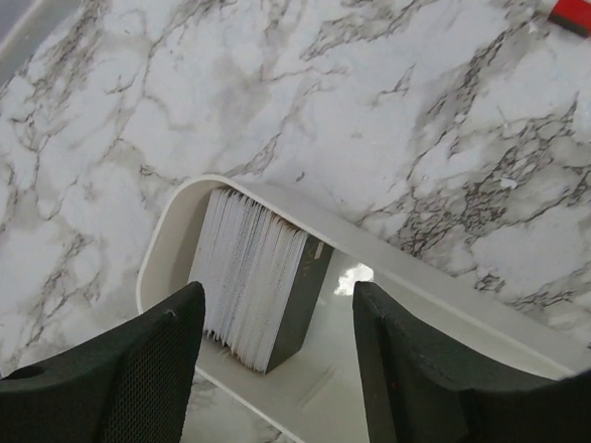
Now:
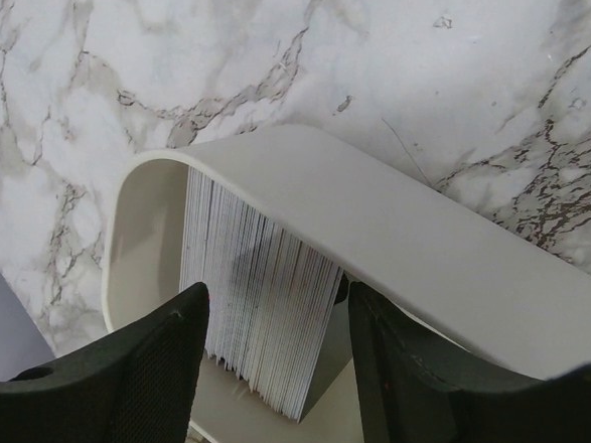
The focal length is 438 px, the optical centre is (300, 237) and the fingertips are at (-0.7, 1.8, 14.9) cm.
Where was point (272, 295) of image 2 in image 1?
[254, 274]
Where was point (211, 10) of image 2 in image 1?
[220, 119]
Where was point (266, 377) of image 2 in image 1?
[243, 342]
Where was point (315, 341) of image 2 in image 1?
[280, 309]
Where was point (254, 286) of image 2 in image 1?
[242, 269]
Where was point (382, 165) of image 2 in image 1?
[322, 209]
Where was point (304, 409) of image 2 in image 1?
[270, 363]
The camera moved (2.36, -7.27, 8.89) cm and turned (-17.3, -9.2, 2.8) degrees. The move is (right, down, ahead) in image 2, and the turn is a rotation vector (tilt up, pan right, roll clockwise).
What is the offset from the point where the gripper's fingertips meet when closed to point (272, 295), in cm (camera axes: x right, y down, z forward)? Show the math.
In image 1: (254, 274)
Lens distortion: small
Without the rotation = (254, 274) rotated by (17.3, 9.2, -2.8) degrees = (323, 141)
Shift in y = 141 - 295 = -154 px
Pixels from centre = 141 - 237 = -96 px
Depth = (focal length * move down - pixels from centre * move ahead) / shift = (438 * (-7.27) - (-96) * 8.89) / (-154) = (-3184.26 - (-853.44)) / (-154) = -2330.82 / (-154) = 15.1 cm
Right of the camera = (x - centre x) * depth / focal length = (272 - 300) * 15.1 / 438 = -1.0 cm
Down from the camera = (y - centre y) * depth / focal length = (295 - 237) * 15.1 / 438 = 2.0 cm
Offset = (right, down, depth) - fingertips = (-1.0, 2.0, 15.1) - (-0.7, 1.8, 14.9) = (-0.3, 0.2, 0.2) cm
Between the fingers? yes
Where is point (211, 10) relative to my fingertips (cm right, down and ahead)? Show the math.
In image 1: (220, 119)
Lens distortion: small
Without the rotation = (220, 119) rotated by (17.3, 9.2, -2.8) degrees = (276, -34)
Shift in x = 276 - 211 = 65 px
Pixels from centre = 276 - 300 = -24 px
Depth = (focal length * move right - pixels from centre * move ahead) / shift = (438 * 2.36 - (-24) * 8.89) / 65 = (1033.68 - (-213.36)) / 65 = 1247.04 / 65 = 19.2 cm
Right of the camera = (x - centre x) * depth / focal length = (211 - 300) * 19.2 / 438 = -3.9 cm
Down from the camera = (y - centre y) * depth / focal length = (10 - 237) * 19.2 / 438 = -10.0 cm
Offset = (right, down, depth) - fingertips = (-3.9, -10.0, 19.2) - (-0.7, 1.8, 14.9) = (-3.2, -11.8, 4.3) cm
Between the fingers? no
